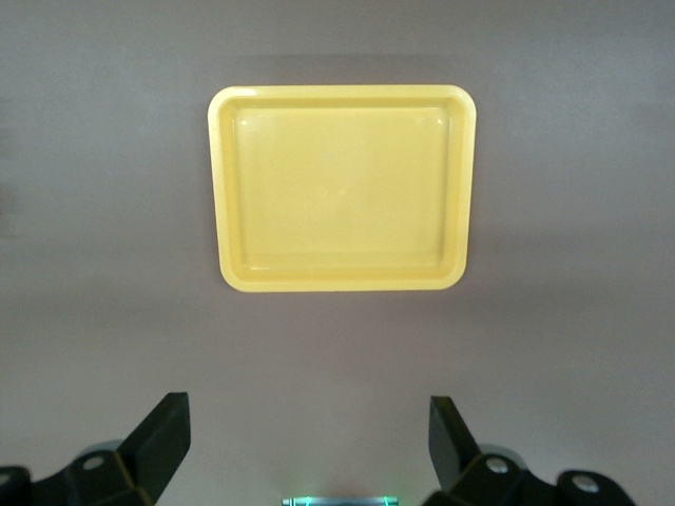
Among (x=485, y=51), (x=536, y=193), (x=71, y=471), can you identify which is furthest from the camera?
(x=536, y=193)

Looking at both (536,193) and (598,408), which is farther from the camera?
(598,408)

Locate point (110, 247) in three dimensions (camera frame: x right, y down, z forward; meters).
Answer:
(-0.324, -0.011, 0.572)

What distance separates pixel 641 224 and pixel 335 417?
53.1cm

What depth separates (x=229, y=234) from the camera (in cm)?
55.2

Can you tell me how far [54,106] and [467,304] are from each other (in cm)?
62.2

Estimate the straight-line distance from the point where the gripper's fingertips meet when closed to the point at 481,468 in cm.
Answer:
7.7

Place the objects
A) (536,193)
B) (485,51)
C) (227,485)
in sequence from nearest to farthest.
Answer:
(485,51) → (536,193) → (227,485)

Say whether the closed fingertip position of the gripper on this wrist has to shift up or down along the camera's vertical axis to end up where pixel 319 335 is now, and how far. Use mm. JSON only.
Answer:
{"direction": "down", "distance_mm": 61}

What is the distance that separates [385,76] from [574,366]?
0.513 metres

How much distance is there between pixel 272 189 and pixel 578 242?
43.7cm

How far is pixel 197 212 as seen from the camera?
561 mm

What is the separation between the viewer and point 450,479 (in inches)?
4.72

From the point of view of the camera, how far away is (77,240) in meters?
0.569

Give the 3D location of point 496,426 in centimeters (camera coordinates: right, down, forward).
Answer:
(25.0, 27.5, 64.9)

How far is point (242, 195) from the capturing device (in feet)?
1.823

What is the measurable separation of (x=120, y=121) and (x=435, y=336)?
528 millimetres

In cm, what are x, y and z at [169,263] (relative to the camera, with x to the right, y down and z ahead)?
(-24.3, 1.2, 57.8)

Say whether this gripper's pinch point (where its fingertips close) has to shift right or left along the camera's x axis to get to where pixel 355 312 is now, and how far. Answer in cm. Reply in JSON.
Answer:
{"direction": "right", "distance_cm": 3.4}

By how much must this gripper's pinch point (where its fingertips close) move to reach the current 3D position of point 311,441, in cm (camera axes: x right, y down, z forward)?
(-3.5, 24.0, 48.9)

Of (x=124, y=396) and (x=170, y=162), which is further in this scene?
(x=124, y=396)

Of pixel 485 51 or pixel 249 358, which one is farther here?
pixel 249 358

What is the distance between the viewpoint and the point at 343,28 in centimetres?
50.6

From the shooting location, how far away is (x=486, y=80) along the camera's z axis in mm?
522

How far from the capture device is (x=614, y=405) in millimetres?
641

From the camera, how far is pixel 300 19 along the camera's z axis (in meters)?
0.503

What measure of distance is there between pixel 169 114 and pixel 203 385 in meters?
0.397
